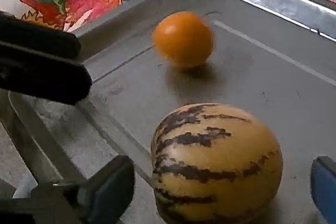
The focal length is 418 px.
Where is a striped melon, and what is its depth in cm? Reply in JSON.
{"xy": [216, 167], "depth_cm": 12.5}
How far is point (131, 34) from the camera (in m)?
0.29
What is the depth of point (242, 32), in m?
0.28
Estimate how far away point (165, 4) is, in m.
0.30
